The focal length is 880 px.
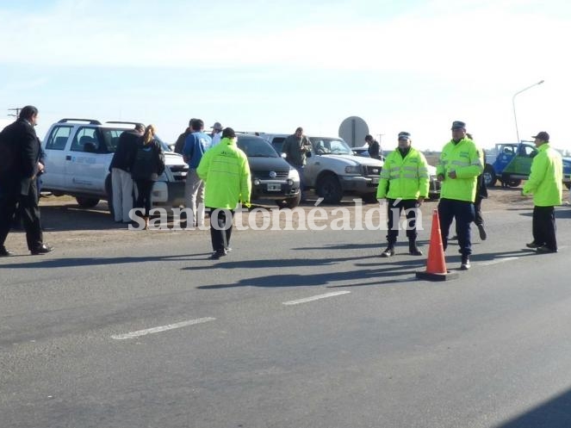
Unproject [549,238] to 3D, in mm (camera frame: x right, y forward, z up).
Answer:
(4033, 13583, -382)

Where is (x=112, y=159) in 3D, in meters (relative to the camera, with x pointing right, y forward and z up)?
(-3.16, 16.14, 0.99)

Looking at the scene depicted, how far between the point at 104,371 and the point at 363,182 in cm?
1689

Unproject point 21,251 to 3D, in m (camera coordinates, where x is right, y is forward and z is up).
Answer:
(-3.72, 12.45, -0.52)

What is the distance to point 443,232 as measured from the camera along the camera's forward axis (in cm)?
1194

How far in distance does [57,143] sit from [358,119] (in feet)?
45.4

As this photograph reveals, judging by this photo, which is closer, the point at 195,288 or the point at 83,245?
the point at 195,288

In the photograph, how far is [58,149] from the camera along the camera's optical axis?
18.5 metres

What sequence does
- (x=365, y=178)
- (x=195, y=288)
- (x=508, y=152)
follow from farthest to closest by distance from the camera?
(x=508, y=152)
(x=365, y=178)
(x=195, y=288)

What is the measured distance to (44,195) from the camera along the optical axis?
20.8 metres

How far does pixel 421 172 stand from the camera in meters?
12.5

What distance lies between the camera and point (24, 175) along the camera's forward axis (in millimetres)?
11573

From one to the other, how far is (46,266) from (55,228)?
5215mm

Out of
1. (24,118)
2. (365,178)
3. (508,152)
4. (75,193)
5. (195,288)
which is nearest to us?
(195,288)

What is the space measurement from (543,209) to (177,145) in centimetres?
753

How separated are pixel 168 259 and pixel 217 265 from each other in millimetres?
820

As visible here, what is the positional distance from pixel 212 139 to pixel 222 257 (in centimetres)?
635

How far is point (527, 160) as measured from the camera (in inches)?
1378

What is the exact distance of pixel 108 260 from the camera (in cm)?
1161

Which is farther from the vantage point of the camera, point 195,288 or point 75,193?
point 75,193

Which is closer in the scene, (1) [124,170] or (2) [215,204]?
(2) [215,204]

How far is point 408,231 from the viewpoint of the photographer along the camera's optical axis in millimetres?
13106

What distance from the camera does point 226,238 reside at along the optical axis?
40.5ft
